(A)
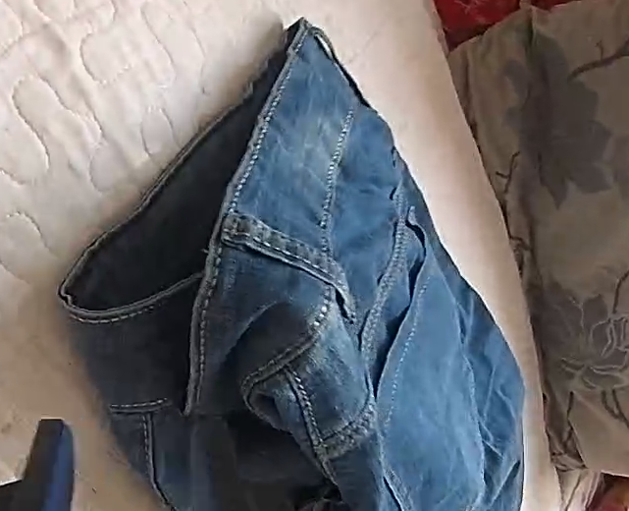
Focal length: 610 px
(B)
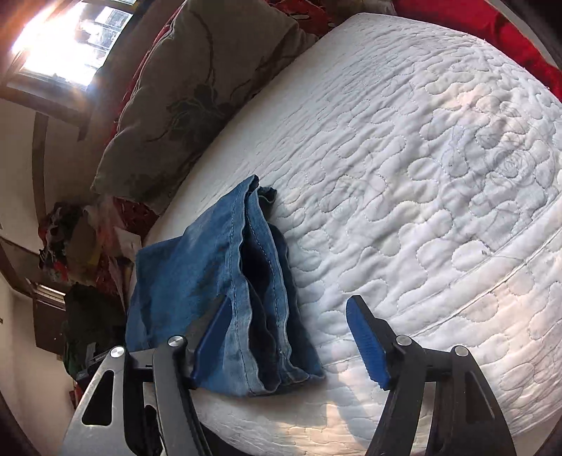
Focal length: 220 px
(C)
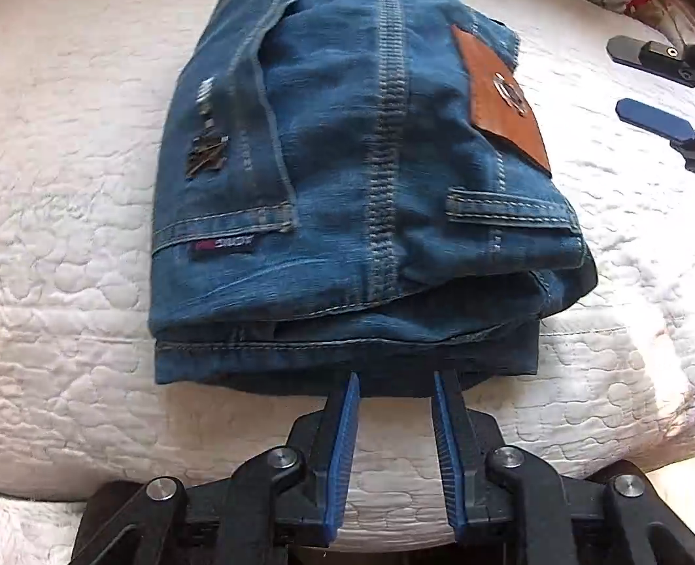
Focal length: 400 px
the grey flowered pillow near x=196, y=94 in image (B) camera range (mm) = 329
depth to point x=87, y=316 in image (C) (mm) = 182
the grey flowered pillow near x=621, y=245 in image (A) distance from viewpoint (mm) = 566
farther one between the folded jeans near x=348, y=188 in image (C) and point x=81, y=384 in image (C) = point x=81, y=384 in image (C)
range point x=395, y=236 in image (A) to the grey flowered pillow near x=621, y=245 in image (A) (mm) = 396
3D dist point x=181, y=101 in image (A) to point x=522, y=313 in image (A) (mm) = 527
